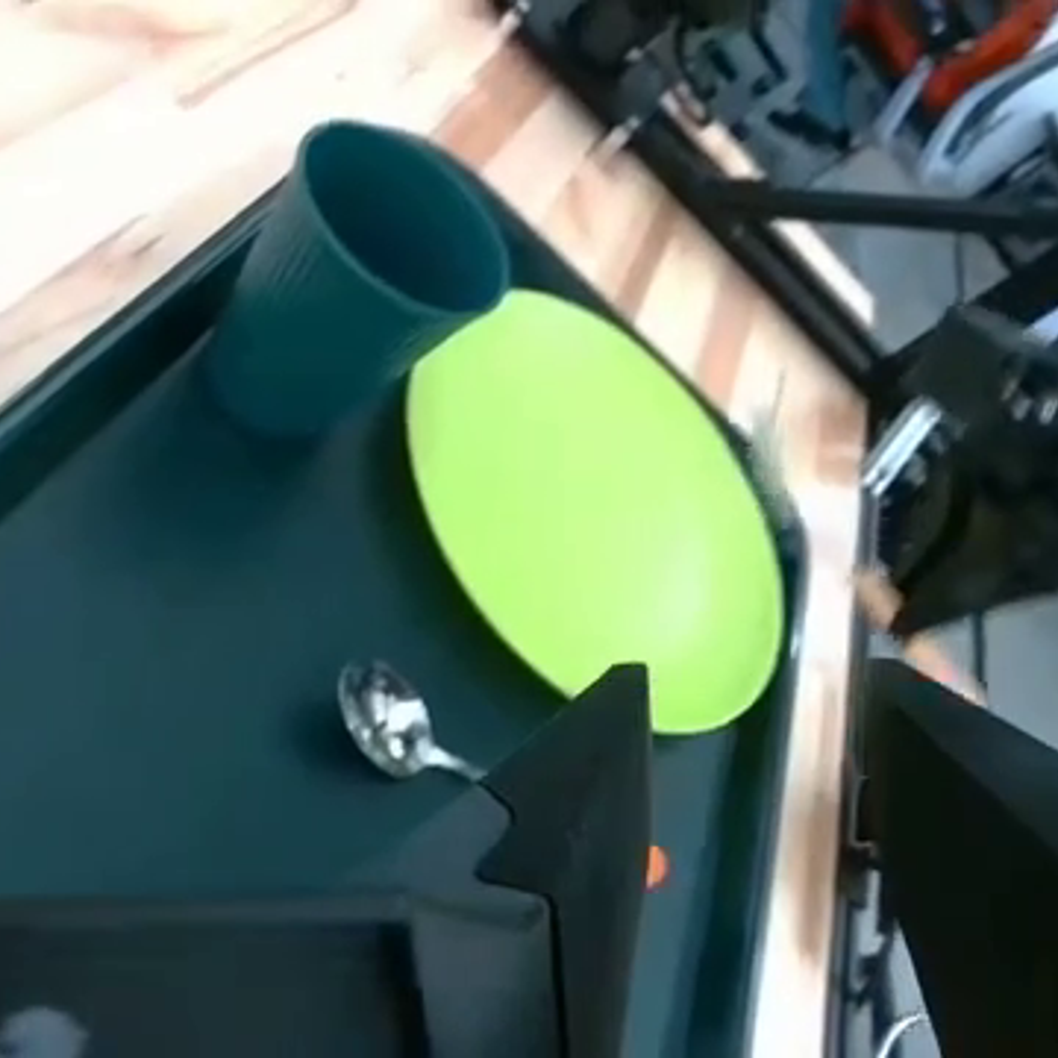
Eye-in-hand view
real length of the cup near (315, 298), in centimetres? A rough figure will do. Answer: 12
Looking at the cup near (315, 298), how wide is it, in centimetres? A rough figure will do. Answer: 7
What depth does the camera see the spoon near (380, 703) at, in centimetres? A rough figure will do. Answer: 35
